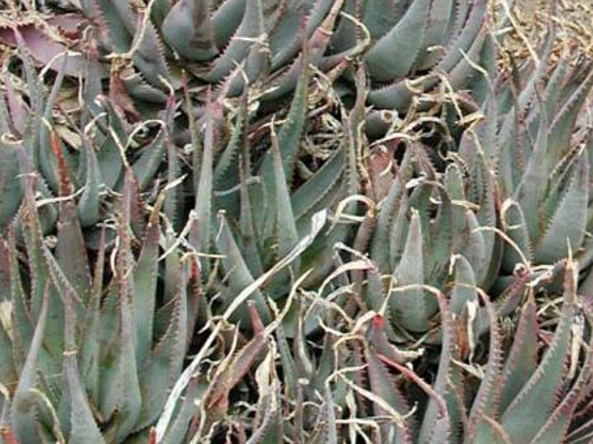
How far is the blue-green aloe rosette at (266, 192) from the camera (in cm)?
202.9
